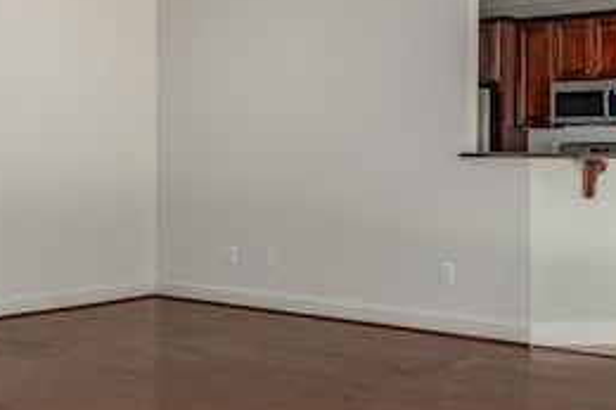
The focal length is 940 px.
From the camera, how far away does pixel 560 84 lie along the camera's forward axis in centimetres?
882

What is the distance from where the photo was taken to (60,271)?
21.2ft

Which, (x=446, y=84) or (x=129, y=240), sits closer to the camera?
(x=446, y=84)

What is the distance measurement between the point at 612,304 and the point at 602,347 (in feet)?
0.83

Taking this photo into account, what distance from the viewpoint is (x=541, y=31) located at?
897cm

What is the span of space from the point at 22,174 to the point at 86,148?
563mm

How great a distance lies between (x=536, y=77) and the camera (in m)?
9.04

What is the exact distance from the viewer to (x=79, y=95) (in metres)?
6.51

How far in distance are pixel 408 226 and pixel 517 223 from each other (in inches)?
27.4

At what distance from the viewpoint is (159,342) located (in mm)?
5402

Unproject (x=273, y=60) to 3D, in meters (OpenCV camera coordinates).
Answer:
(-0.24, -1.00, 6.42)

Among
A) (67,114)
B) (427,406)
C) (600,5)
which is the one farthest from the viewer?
(600,5)

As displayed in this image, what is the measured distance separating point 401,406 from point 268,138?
109 inches

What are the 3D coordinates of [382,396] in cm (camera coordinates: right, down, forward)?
(32, 85, 429)

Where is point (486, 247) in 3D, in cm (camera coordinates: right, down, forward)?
(103, 24, 559)

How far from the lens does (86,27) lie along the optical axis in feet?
21.4

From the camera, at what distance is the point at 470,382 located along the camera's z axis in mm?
4572

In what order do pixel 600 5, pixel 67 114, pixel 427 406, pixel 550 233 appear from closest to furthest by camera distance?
1. pixel 427 406
2. pixel 550 233
3. pixel 67 114
4. pixel 600 5

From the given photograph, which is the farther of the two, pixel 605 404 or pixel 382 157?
pixel 382 157

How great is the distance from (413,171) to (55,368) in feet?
8.03

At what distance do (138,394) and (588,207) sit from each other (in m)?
2.76

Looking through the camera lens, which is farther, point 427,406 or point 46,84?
point 46,84

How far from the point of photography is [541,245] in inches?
214
